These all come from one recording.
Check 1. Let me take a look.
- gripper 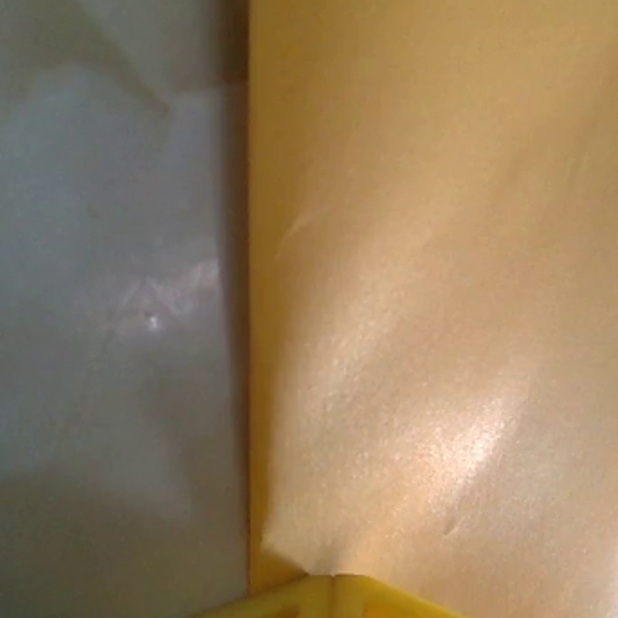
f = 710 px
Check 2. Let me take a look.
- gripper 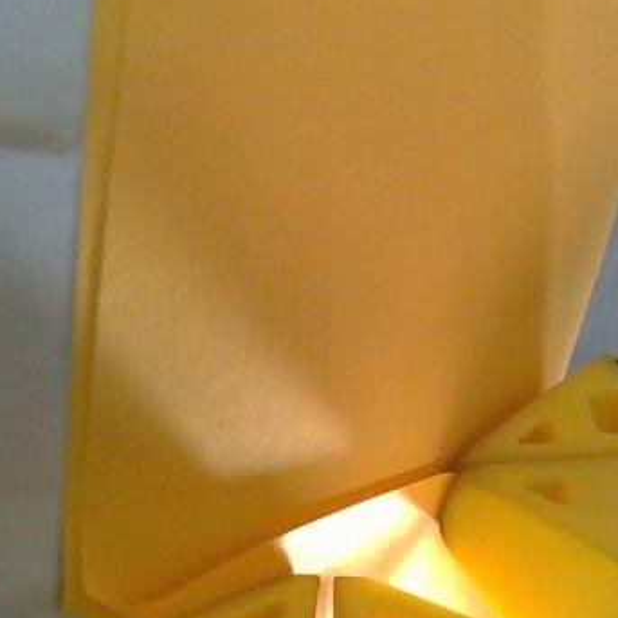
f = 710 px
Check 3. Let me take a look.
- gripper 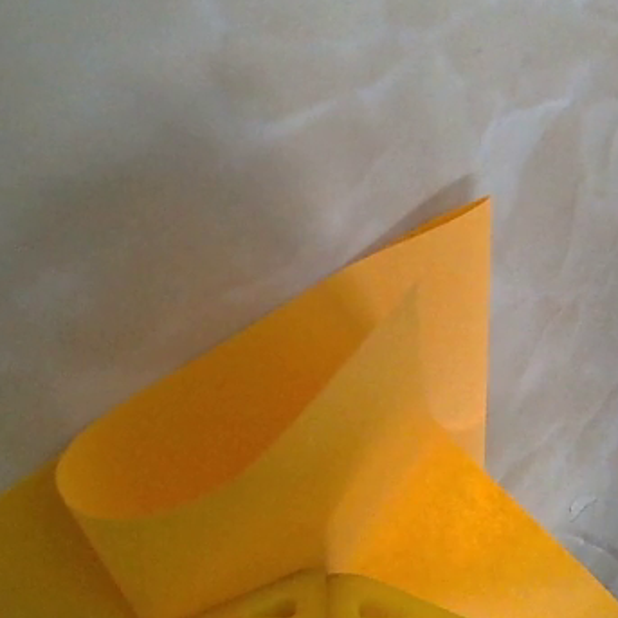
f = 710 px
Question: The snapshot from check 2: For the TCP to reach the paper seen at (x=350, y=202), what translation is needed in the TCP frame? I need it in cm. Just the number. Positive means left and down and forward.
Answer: [0, -5, 1]

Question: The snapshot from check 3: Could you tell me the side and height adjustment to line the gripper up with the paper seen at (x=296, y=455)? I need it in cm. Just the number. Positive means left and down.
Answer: [0, -3]

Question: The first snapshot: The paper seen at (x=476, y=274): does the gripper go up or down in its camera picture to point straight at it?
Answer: up

